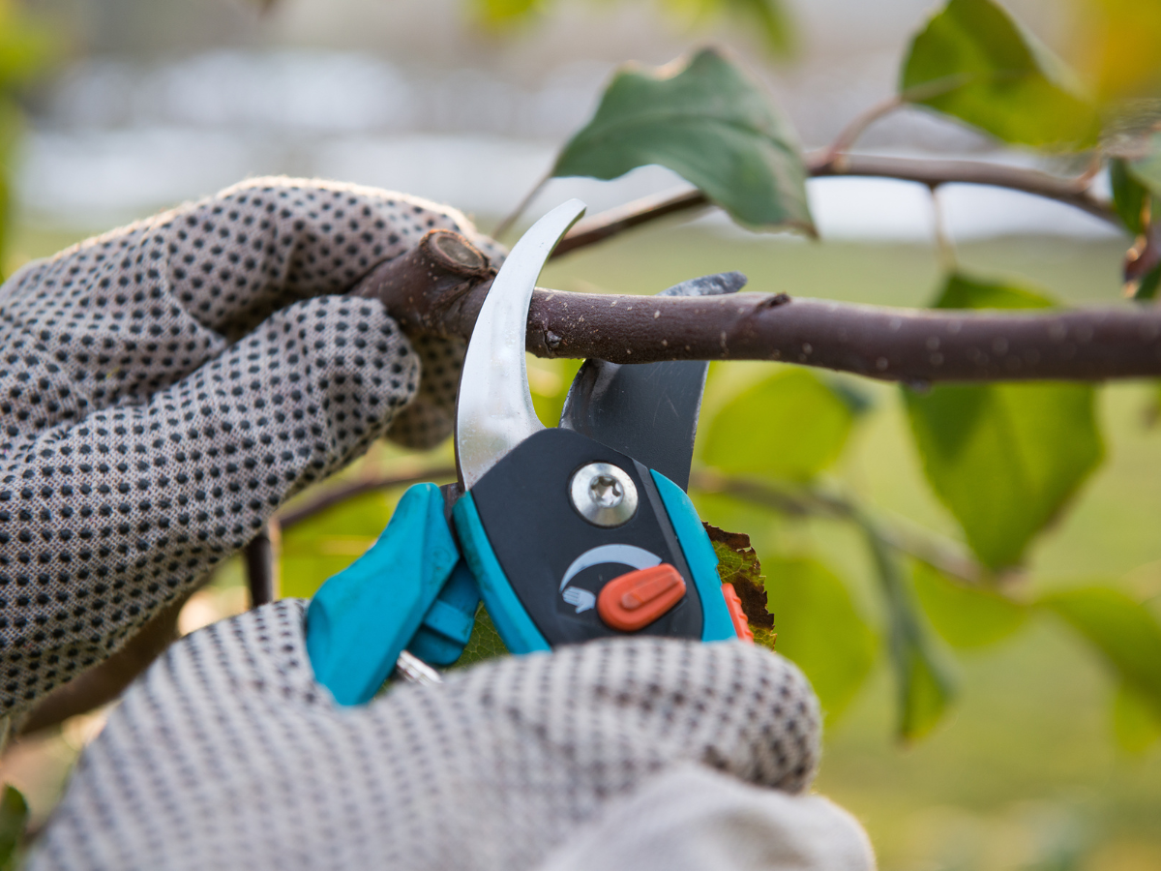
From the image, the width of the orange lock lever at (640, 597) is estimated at 1.1 centimetres.
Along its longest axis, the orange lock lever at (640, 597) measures 1.8 centimetres.
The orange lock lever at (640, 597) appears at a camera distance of 24.5 centimetres.
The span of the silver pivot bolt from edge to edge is 1.5 centimetres.
